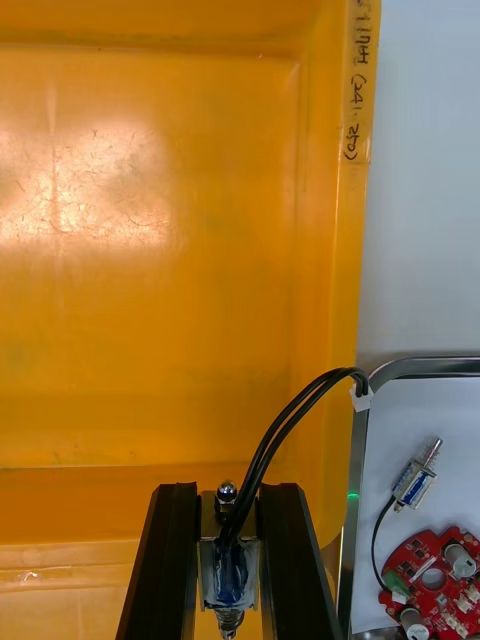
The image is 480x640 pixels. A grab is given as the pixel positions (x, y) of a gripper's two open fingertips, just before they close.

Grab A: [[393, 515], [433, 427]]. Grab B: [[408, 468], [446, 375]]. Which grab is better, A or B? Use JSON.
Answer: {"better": "A", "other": "finger_hits_object"}

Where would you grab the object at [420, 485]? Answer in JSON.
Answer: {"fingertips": [[395, 460], [434, 484]]}

